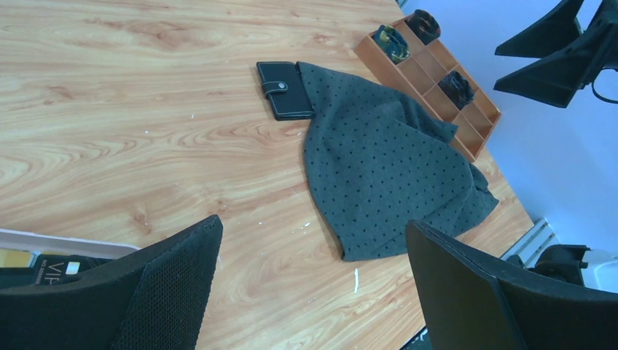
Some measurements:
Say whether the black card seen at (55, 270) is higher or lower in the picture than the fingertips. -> lower
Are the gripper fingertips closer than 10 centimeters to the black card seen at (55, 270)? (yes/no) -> no
